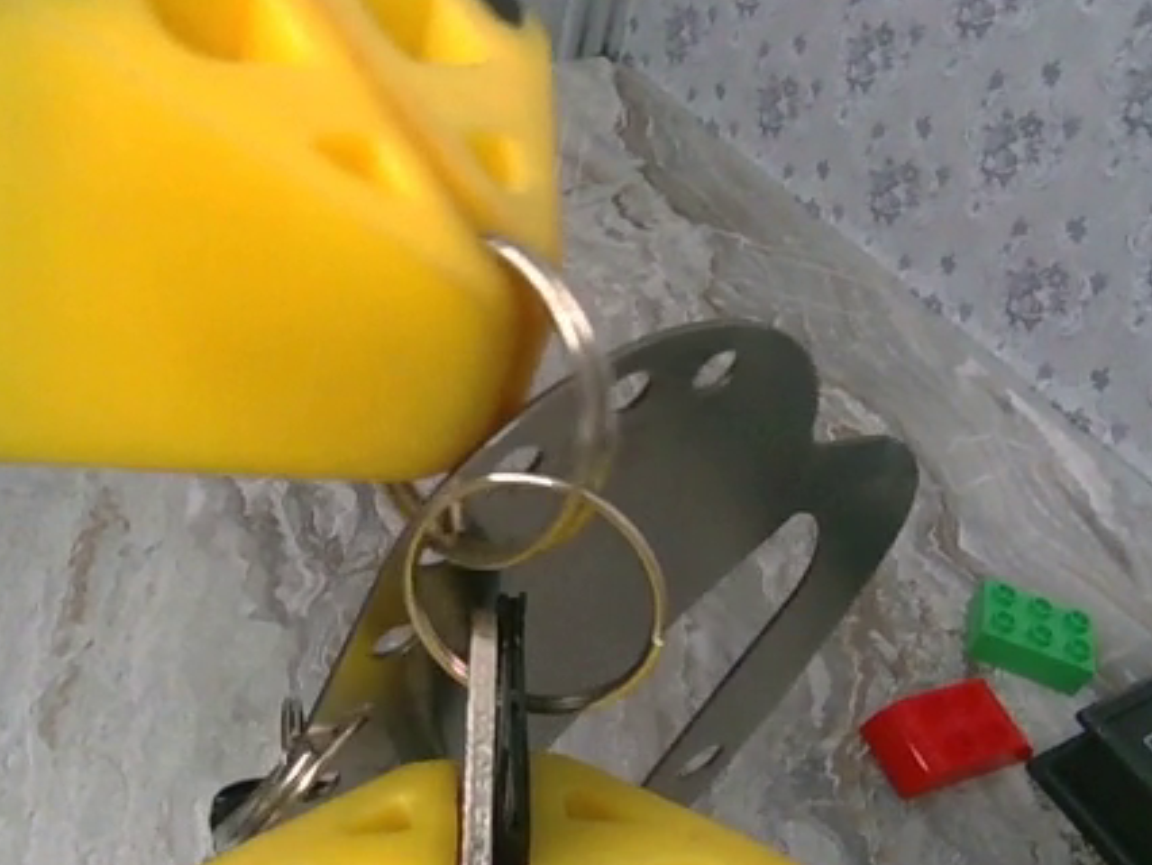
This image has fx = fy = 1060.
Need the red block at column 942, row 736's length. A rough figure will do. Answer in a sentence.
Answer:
Taking its longest dimension, the red block at column 942, row 736 measures about 2 inches.
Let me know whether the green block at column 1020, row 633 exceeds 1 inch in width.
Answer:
Yes.
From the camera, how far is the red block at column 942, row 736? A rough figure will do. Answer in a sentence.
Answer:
Looking through the camera, the red block at column 942, row 736 is about 16 inches away.
